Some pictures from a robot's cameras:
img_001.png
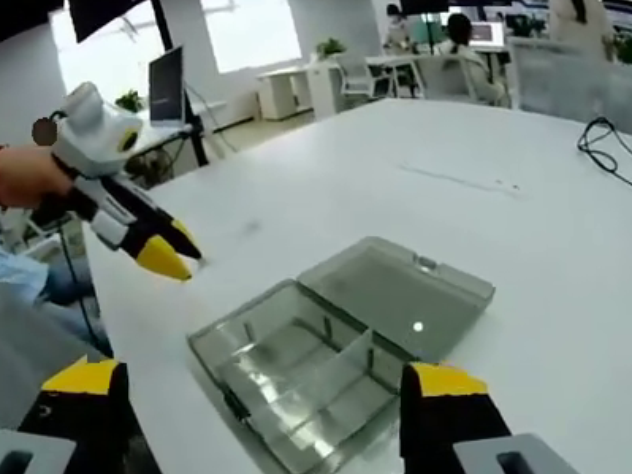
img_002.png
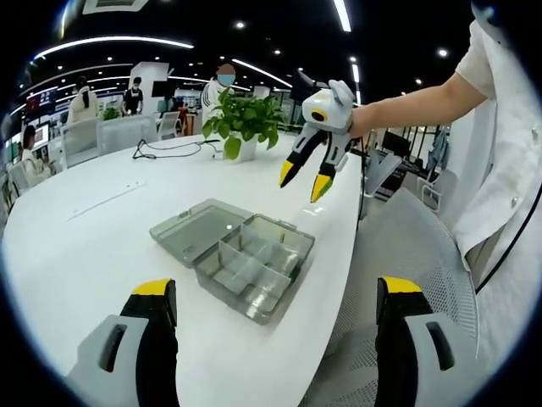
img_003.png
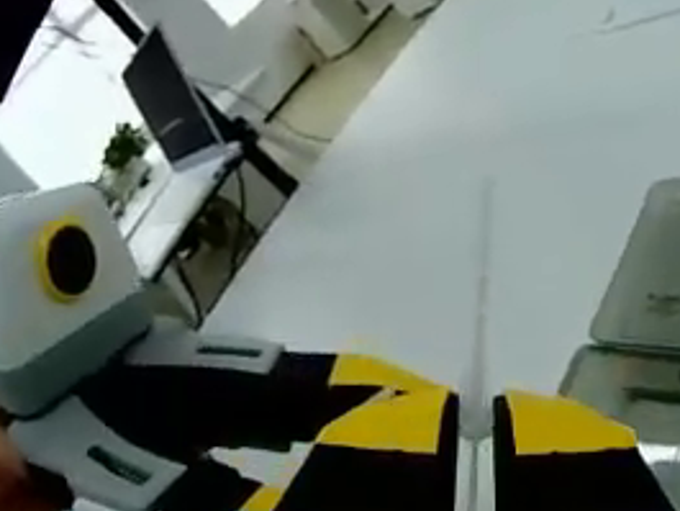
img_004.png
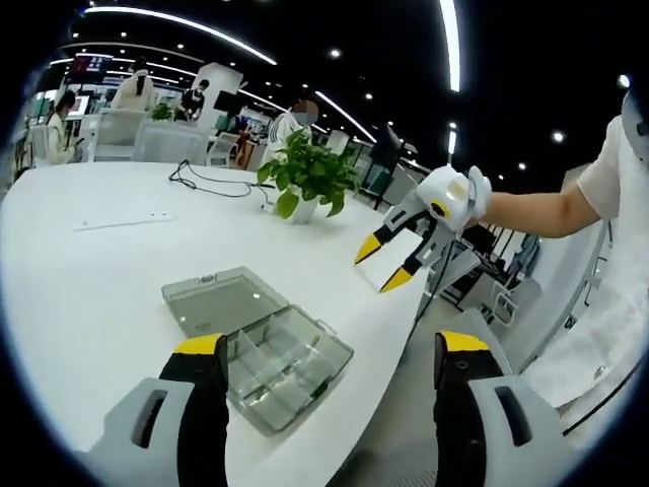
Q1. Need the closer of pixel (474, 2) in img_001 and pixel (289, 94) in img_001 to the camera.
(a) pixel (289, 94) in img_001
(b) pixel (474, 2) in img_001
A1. (b) pixel (474, 2) in img_001

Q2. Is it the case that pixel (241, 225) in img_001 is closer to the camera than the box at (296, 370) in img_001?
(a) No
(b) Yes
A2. (a) No

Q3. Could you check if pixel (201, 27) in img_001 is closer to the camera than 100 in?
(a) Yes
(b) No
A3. (b) No

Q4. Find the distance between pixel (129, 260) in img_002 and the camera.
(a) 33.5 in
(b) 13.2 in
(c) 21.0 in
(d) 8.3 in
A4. (d) 8.3 in

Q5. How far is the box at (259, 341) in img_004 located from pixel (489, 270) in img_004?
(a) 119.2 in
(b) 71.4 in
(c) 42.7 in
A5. (a) 119.2 in

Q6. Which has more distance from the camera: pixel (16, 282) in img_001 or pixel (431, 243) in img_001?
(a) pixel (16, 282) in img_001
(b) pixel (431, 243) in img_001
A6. (a) pixel (16, 282) in img_001

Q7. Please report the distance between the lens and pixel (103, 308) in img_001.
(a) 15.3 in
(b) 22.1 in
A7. (a) 15.3 in

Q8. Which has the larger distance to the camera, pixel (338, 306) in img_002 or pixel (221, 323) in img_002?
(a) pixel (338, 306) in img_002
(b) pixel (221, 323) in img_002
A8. (a) pixel (338, 306) in img_002

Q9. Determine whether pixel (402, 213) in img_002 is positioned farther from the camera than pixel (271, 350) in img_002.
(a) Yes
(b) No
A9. (a) Yes

